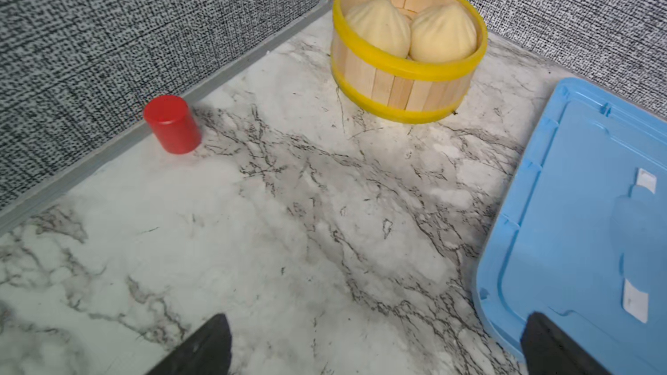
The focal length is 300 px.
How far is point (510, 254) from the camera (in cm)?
24.1
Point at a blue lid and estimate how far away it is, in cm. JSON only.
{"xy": [636, 243], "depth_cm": 26.9}
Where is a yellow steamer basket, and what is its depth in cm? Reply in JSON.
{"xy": [411, 92], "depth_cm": 28.1}
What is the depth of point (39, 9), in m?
0.214
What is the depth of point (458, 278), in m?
0.231
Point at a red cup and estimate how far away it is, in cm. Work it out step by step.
Position in the image: (168, 117)
Edge pixels: (155, 136), (191, 113)
Size in pixels = √((191 − 155)² + (136 − 113)²) = 43 px
True size ≈ 3.1 cm
Depth = focal length × true size ÷ size in pixels = 300 × 3.1 ÷ 43 = 21.6 cm
